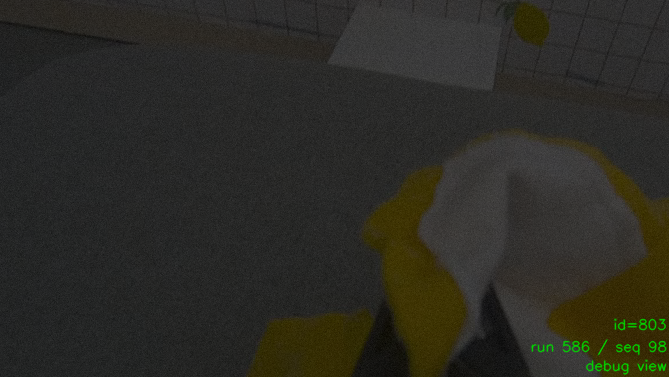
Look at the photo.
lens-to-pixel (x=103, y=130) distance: 34.0 centimeters
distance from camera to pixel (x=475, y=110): 33.3 centimeters
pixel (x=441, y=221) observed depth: 10.0 centimeters
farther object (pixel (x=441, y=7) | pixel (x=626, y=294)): Pixel (x=441, y=7)
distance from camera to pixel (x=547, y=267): 11.6 centimeters
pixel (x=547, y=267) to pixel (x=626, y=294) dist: 2.4 centimeters
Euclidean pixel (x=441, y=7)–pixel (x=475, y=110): 55.5 centimeters
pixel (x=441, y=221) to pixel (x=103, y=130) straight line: 28.4 centimeters
